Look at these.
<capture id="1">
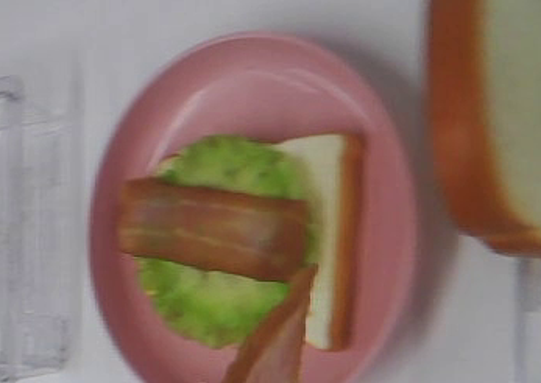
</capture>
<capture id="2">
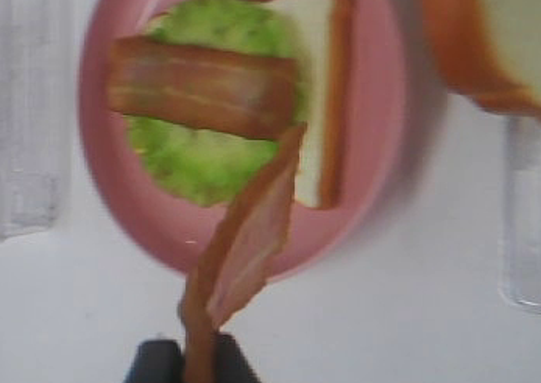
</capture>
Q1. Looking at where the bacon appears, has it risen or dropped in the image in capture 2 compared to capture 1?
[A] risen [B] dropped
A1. [A] risen

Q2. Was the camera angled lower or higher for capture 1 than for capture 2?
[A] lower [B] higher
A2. [B] higher

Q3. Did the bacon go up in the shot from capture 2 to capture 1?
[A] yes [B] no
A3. [B] no

